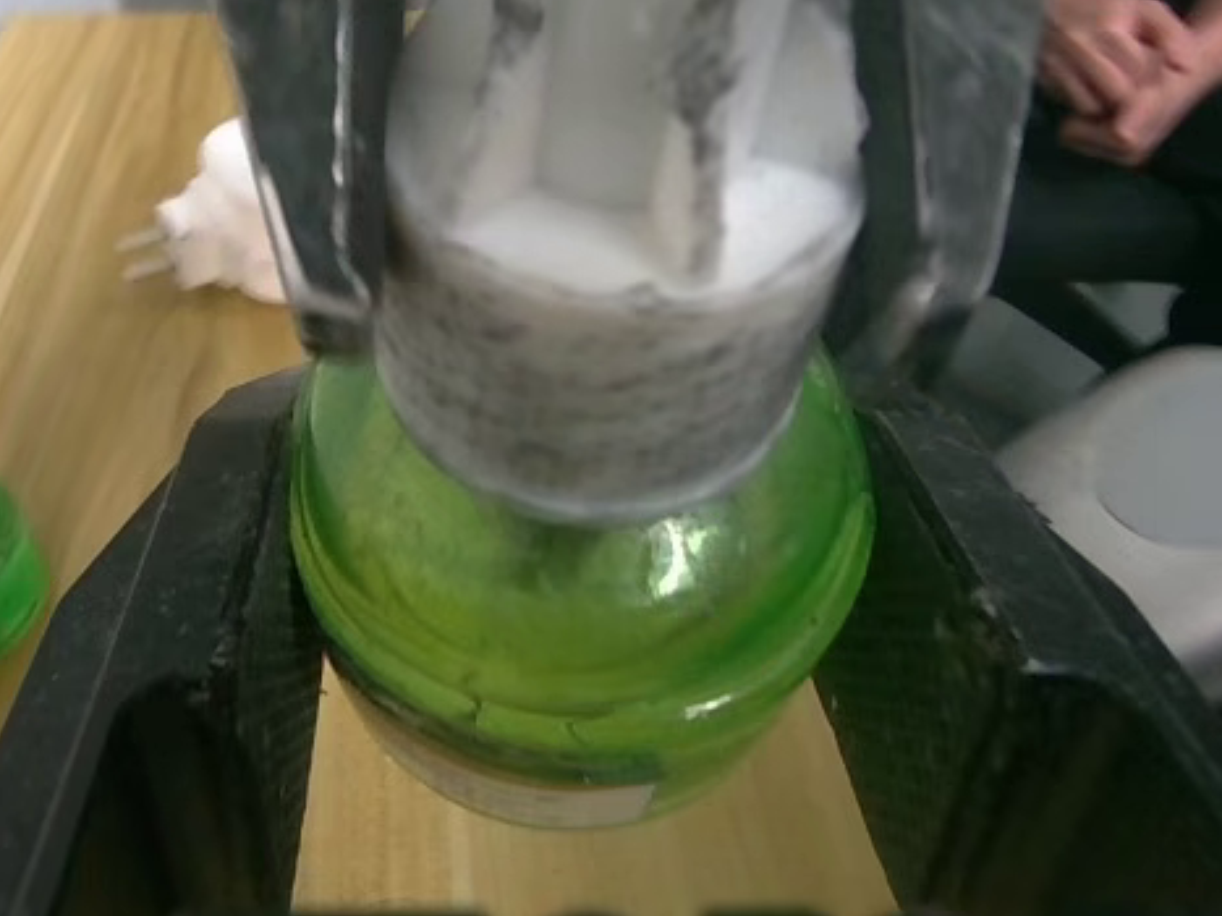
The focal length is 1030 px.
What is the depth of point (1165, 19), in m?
0.762
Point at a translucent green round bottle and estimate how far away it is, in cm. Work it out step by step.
Position in the image: (563, 676)
Edges: (313, 596), (857, 591)
Size in the image = sqrt((857 - 313)^2 + (596 - 591)^2) = 544 px
Actual size ≈ 3.5 cm
Depth = focal length * actual size / size in the image = 1030 * 3.5 / 544 = 6.6 cm
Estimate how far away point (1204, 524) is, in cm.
28.9
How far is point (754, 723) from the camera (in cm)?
6.6
